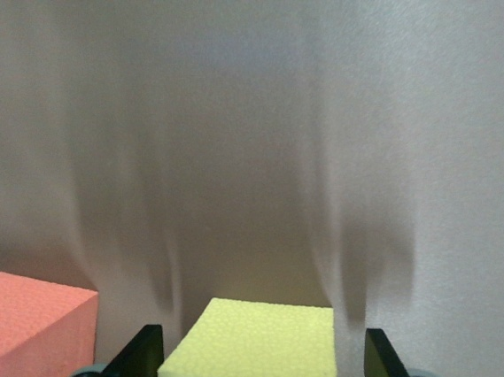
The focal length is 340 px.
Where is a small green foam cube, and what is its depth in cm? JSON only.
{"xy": [254, 362], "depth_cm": 11.8}
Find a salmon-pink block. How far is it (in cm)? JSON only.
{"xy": [48, 319], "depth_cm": 14.7}
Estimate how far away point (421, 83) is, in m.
0.143
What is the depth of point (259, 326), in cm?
14.3
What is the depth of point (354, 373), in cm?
16.7
